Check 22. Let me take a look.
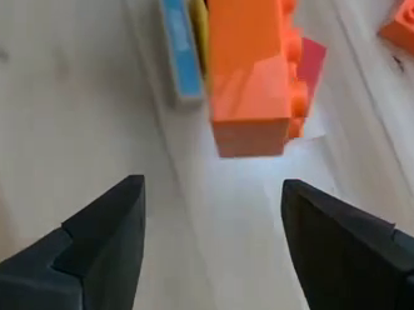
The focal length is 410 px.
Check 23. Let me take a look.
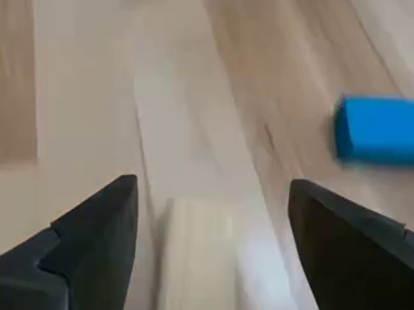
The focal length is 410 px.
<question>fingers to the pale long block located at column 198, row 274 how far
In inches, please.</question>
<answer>2.0 in.</answer>
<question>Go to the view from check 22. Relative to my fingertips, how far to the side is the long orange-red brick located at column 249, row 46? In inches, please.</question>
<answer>Right by 0.3 in.</answer>
